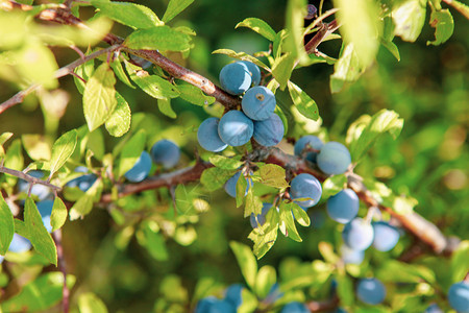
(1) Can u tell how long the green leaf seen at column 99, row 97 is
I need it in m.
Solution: 0.021
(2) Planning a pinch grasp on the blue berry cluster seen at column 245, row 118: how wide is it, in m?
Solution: 0.028
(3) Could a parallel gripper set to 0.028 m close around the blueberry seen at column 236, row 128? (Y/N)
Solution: Y.
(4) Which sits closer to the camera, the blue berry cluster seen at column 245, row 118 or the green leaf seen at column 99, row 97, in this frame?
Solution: green leaf
